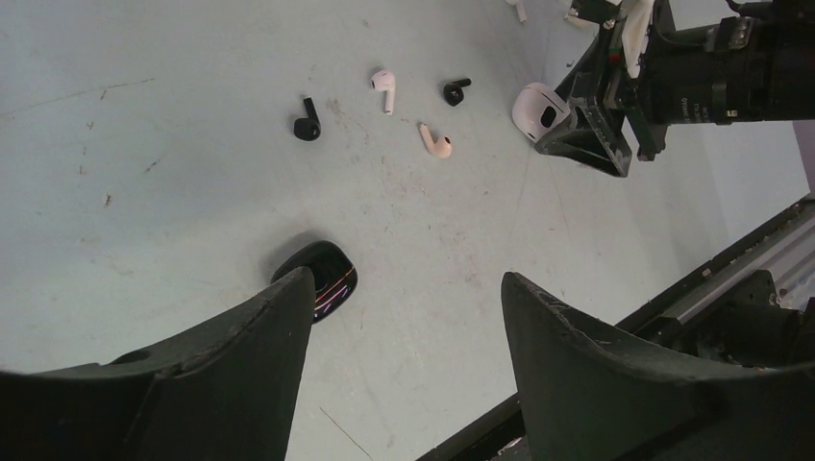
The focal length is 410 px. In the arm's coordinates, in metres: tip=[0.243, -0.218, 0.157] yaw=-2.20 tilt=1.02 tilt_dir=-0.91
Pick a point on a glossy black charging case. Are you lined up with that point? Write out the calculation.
Glossy black charging case: pixel (325, 274)
Spot straight below the gripper: (326, 274)
Gap right in the picture ≈ -0.001 m
Gap up in the picture ≈ -0.001 m
Picture right, in the arm's axes = (cos(yaw), sin(yaw)) = (cos(-2.20), sin(-2.20)) = (-0.589, -0.808)
Picture up, in the arm's axes = (-sin(yaw), cos(yaw)) = (0.808, -0.589)
Move = gap right × picture right + gap up × picture up = -0.001 × (-0.589, -0.808) + (-0.001) × (0.808, -0.589) = (0.000, 0.001) m
New position = tip + move = (0.243, -0.218) + (0.000, 0.001) = (0.243, -0.217) m
Length of the move = √(0.000² + 0.001²) = 0.001 m
Lined up (within 0.02 m)? 0.001 < 0.02, so yes
